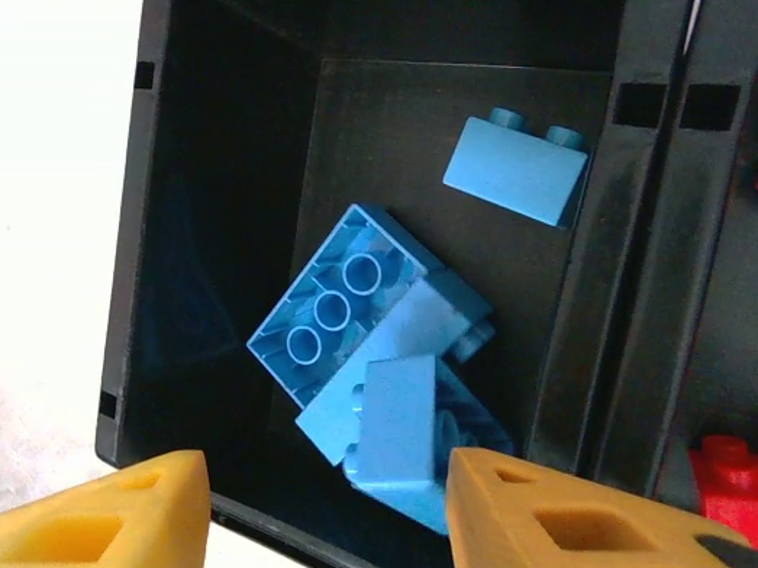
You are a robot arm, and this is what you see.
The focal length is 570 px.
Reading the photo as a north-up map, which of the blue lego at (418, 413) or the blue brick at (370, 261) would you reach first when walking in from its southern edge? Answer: The blue lego.
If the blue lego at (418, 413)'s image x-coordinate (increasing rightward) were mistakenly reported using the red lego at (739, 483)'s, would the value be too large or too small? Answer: Too large.
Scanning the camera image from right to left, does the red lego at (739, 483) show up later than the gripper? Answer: No.
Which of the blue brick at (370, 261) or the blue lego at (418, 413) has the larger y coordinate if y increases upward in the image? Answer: The blue brick.
